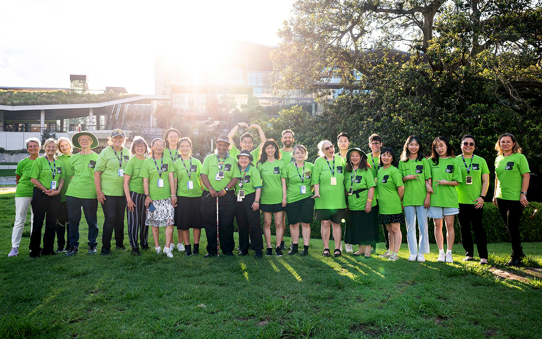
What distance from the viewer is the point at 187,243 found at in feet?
19.9

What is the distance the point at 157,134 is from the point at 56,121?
597 inches

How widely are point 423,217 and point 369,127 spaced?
16.5 feet

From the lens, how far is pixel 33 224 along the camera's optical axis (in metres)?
5.89

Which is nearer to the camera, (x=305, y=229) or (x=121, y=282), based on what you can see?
(x=121, y=282)

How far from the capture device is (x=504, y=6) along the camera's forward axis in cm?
851

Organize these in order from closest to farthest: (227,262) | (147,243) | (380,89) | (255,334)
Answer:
(255,334)
(227,262)
(147,243)
(380,89)

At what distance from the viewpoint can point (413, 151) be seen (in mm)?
5766

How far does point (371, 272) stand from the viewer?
4867 millimetres

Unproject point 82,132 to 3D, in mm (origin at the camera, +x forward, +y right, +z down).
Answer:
(6254, -3352, -658)

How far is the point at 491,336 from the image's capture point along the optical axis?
10.0ft

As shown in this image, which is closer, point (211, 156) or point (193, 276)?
point (193, 276)

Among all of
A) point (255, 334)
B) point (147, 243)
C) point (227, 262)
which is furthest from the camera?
point (147, 243)

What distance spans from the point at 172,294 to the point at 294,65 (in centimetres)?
923

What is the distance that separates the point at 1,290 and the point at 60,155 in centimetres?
302

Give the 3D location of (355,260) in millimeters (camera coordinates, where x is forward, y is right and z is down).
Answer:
(5605, 1345, 1447)

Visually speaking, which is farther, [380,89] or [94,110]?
[94,110]

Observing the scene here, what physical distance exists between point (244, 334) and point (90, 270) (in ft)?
9.73

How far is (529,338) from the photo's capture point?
301 cm

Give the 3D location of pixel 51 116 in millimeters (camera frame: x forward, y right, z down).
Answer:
(44250, -27552, -6628)

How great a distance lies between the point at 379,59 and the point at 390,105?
2522 mm

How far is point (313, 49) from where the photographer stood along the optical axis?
11.3 meters

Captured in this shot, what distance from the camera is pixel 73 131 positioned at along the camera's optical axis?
40.9 meters
